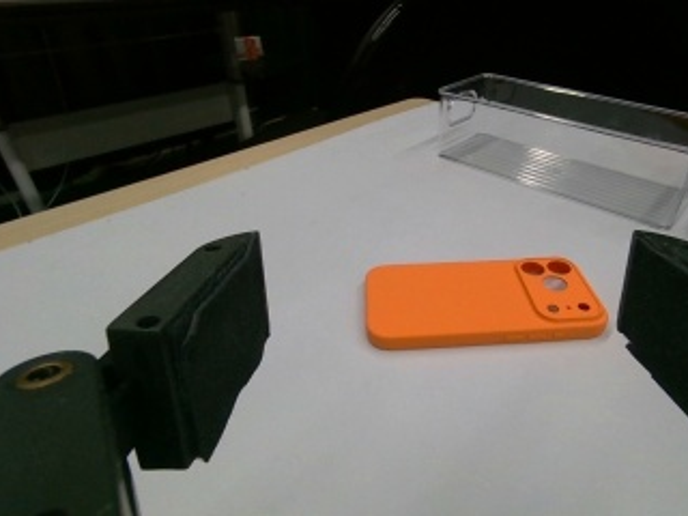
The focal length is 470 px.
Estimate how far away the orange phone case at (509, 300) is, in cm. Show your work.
Physical size ≈ 15.1 cm
Endpoints: (365, 308), (597, 296)
Apparent size = √((597 - 365)² + (308 - 296)²) = 232 px
Depth = focal length · physical size / apparent size = 470 · 15.1 / 232 = 30.6 cm
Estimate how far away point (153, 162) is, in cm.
190.6
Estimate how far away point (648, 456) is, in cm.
22.8
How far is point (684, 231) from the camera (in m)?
0.406
